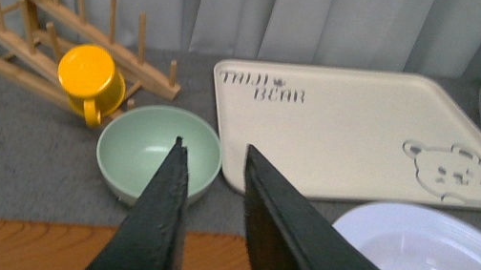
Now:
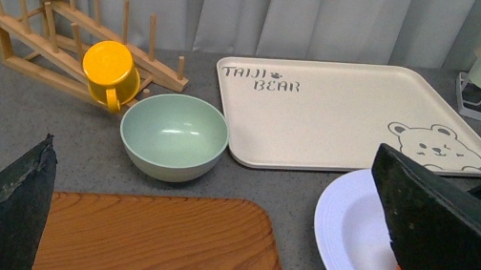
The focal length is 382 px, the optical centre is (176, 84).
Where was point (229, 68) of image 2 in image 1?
[227, 73]
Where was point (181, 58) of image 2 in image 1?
[173, 63]
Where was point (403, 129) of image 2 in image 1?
[419, 150]
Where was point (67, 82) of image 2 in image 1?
[46, 86]
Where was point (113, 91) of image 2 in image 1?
[91, 102]
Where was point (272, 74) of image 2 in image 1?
[275, 82]
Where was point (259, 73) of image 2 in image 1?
[260, 80]
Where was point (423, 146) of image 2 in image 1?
[442, 171]
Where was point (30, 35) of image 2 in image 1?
[4, 34]
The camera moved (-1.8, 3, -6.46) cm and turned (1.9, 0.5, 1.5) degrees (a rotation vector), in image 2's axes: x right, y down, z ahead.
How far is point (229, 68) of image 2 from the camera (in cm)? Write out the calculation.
Same point in image 1: (227, 73)
Lens distortion: small
With the camera's turn undone = (227, 73) rotated by (-1.9, -0.5, -1.5) degrees = (223, 84)
Shift in y = 84 - 68 = 16 px
Pixels from centre = 84 - 84 = 0 px
Depth = (focal length * move down - pixels from centre * move ahead) / shift = (382 * 3 - 0 * (-6.46)) / 16 = (1146 - 0) / 16 = 1146 / 16 = 71.6 cm
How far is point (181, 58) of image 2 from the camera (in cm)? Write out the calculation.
Same point in image 1: (173, 63)
Lens distortion: small
With the camera's turn undone = (173, 63) rotated by (-1.9, -0.5, -1.5) degrees = (169, 76)
Shift in y = 76 - 58 = 18 px
Pixels from centre = 76 - 84 = -8 px
Depth = (focal length * move down - pixels from centre * move ahead) / shift = (382 * 3 - (-8) * (-6.46)) / 18 = (1146 - 51.68) / 18 = 1094.32 / 18 = 60.8 cm
